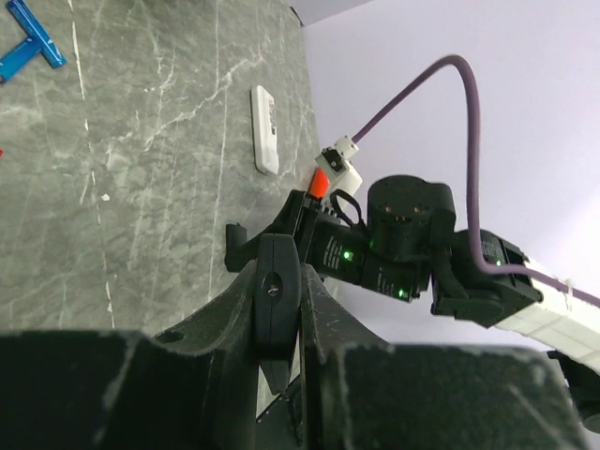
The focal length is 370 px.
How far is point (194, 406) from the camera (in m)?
0.056
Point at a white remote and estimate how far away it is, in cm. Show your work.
Pixel: (263, 102)
Edges: (261, 86), (267, 174)
Span in the image = √((267 − 261)² + (174 − 86)²) = 88 px
Actual span ≈ 13.5 cm
Depth = focal length × actual span ÷ span in the image = 370 × 13.5 ÷ 88 = 56.8 cm
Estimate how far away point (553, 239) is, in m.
0.699
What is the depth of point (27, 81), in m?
0.240
